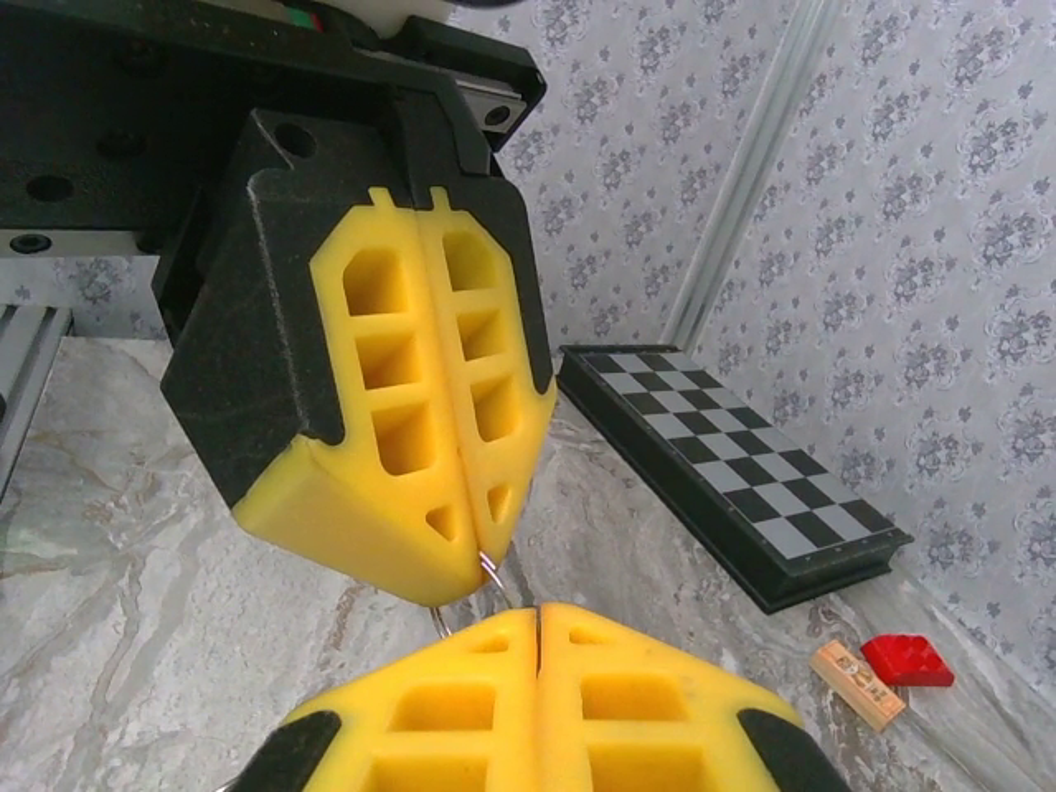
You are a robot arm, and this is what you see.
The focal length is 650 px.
The true width of the small red block is thirty-six millimetres.
Along the camera's viewing axis, the small red block is four hundred seventy-six millimetres out.
The length of the small red block is about fifty-seven millimetres.
